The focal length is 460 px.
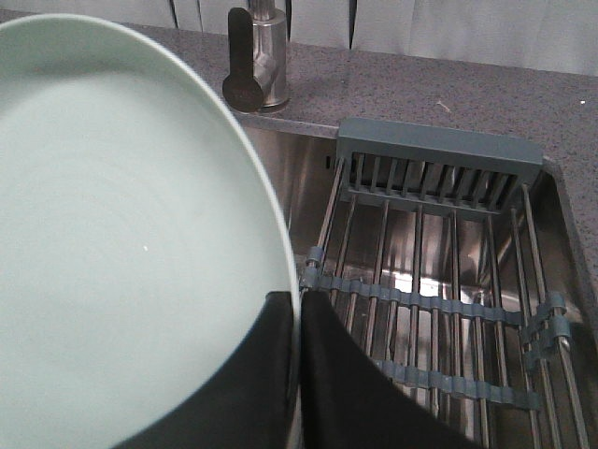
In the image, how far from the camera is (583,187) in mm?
405

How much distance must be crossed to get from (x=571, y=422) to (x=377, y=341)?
0.147m

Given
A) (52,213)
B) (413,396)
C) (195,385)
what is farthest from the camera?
(413,396)

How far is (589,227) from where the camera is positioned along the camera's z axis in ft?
1.218

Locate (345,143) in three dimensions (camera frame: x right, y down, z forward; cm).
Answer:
(4.9, -6.4, 46.2)

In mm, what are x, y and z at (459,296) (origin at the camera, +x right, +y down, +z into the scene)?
(145, 78, 413)

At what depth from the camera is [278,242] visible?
0.127 metres

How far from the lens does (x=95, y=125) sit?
0.158 m

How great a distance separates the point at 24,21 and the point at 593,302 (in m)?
0.366

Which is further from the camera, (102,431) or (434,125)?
(434,125)

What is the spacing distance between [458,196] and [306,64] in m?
0.242

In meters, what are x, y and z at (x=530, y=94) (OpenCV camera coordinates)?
(0.259, -0.126, 0.516)

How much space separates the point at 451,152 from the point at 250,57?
206mm

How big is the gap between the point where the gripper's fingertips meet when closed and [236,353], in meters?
0.036

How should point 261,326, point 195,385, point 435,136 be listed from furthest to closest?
point 435,136 > point 195,385 > point 261,326

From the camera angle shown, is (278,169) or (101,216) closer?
(101,216)

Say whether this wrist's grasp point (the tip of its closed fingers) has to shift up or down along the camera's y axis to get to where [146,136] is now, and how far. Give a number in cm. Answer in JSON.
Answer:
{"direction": "up", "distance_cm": 5.4}

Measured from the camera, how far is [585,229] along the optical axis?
370mm

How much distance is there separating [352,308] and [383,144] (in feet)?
0.529

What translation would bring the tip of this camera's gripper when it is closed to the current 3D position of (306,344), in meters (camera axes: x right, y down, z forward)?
(0.002, -0.002, -0.025)

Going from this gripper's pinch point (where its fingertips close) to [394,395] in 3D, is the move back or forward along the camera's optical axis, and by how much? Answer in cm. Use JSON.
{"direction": "back", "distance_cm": 4.8}

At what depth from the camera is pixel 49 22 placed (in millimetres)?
143

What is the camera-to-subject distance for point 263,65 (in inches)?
16.75

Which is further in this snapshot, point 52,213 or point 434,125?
point 434,125

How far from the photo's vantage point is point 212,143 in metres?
0.142

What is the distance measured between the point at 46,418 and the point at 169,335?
50mm

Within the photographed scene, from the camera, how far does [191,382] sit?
0.139m
